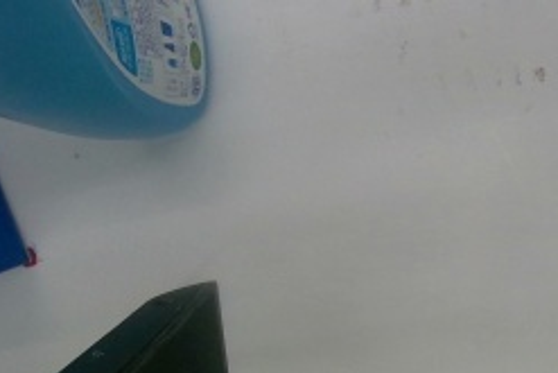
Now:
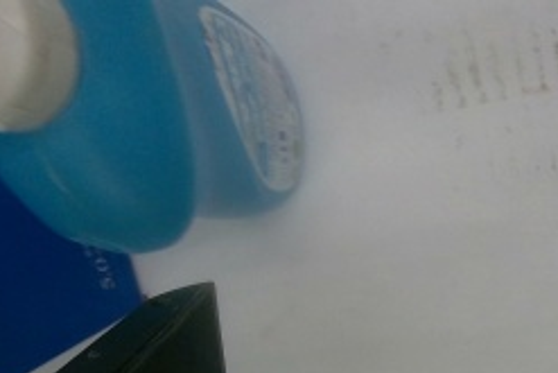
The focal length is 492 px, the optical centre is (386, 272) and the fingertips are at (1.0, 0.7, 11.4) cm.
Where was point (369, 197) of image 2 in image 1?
[296, 119]
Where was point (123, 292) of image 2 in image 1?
out of view
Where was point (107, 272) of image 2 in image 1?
out of view
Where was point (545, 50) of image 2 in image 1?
out of view
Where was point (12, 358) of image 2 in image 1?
out of view
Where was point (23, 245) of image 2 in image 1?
out of view
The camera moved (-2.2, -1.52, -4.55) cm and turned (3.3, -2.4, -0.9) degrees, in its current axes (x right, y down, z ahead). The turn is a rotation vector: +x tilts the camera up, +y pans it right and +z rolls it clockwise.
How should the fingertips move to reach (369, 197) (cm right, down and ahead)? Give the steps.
Same point in image 1: (296, 119)
Lens distortion: small
Corrected for the turn = (296, 119) rotated by (-3.3, 2.4, 0.9) degrees = (321, 149)
Shift in x = 321 - 369 = -48 px
Pixels from centre = 321 - 386 = -65 px
Depth = (focal length * move right - pixels from centre * move ahead) / shift = (492 * (-2.2) - (-65) * (-4.55)) / (-48) = (-1082.4 - 295.75) / (-48) = -1378.15 / (-48) = 28.7 cm
Right of the camera = (x - centre x) * depth / focal length = (369 - 386) * 28.7 / 492 = -1.0 cm
Down from the camera = (y - centre y) * depth / focal length = (197 - 272) * 28.7 / 492 = -4.4 cm
From the fingertips = (right, down, depth) - fingertips = (-1.0, -4.4, 28.7) - (1.0, 0.7, 11.4) = (-2.0, -5.1, 17.3) cm
Would closing now pinch that exact spot? no
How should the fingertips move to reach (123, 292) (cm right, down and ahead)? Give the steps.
Same point in image 1: out of view, so can't triangulate
Depth by eye ≈ 25.7 cm
Right of the camera ≈ -13.9 cm
Down from the camera ≈ 1.1 cm
From the fingertips = (right, down, depth) - fingertips = (-13.9, 1.1, 25.7) - (1.0, 0.7, 11.4) = (-14.9, 0.4, 14.3) cm
Would closing now pinch that exact spot? no
